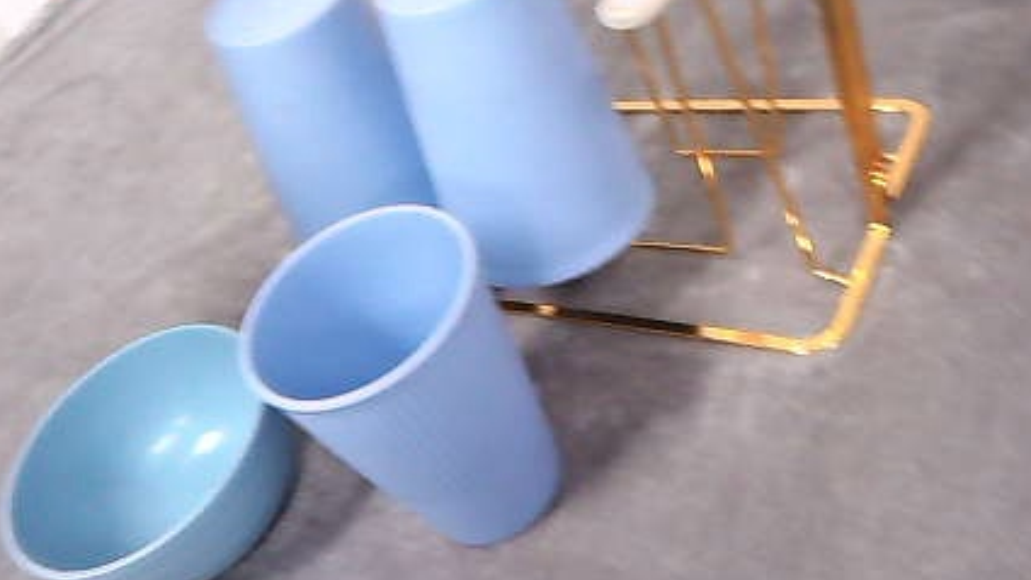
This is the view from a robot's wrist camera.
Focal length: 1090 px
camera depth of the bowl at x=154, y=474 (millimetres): 479
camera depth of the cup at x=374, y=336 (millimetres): 394
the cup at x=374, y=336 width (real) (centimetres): 7
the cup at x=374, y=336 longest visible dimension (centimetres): 12
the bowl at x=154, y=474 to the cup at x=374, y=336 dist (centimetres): 15
